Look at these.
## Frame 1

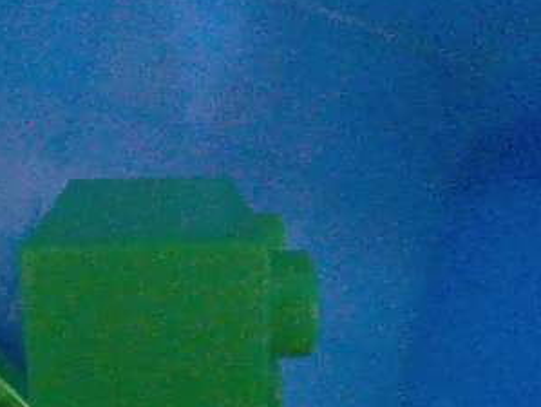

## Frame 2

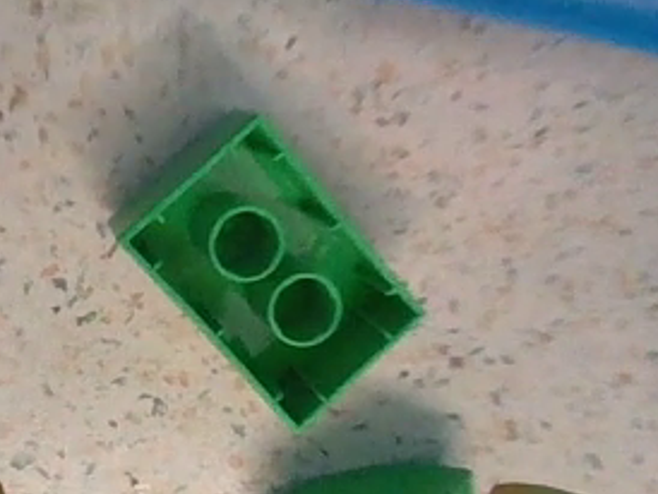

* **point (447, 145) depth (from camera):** 8 inches
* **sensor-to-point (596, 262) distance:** 8 inches
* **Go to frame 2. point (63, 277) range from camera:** 7 inches
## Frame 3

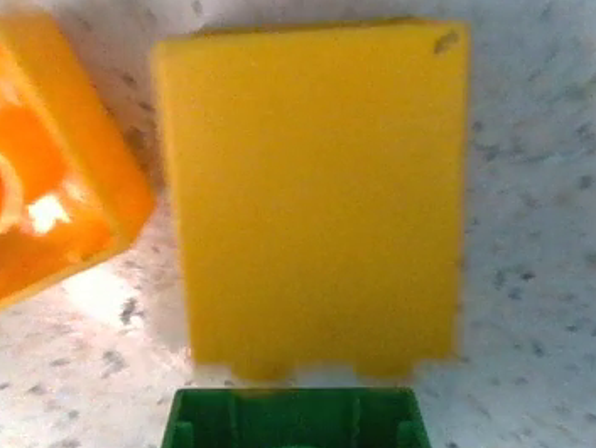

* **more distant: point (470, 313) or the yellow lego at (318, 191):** point (470, 313)
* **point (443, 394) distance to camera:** 5 inches
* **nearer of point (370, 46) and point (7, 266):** point (370, 46)
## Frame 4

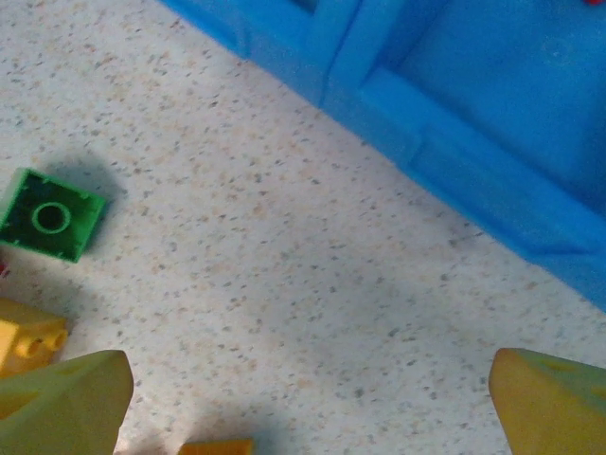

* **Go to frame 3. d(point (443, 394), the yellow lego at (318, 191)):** 2 inches
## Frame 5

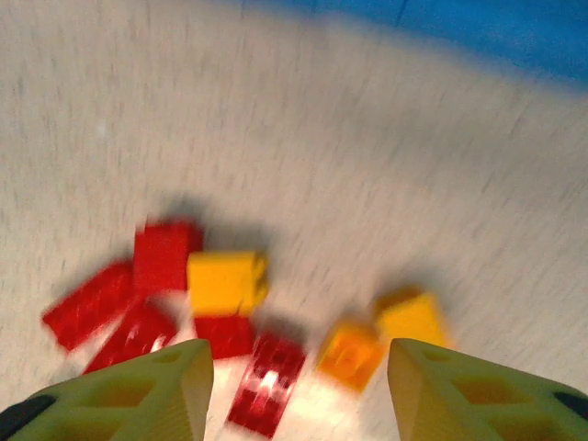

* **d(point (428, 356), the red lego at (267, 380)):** 6 inches
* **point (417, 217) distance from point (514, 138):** 3 inches
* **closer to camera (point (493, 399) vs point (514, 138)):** point (493, 399)
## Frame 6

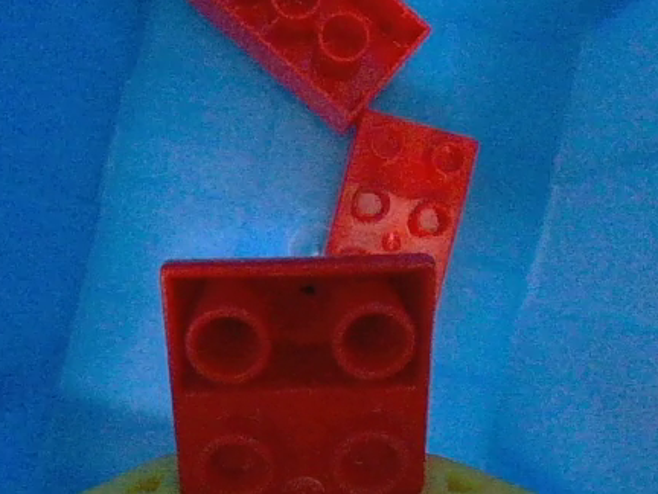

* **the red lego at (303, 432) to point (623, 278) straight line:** 4 inches
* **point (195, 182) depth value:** 7 inches
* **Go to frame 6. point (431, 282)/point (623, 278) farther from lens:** point (623, 278)
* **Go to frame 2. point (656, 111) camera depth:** 8 inches
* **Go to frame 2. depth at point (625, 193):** 8 inches
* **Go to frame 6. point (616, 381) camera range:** 5 inches
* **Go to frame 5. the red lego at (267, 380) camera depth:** 9 inches
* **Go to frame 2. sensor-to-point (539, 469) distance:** 8 inches
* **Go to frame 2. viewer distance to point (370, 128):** 7 inches
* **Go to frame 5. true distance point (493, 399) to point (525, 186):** 8 inches
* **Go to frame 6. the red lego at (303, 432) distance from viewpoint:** 3 inches
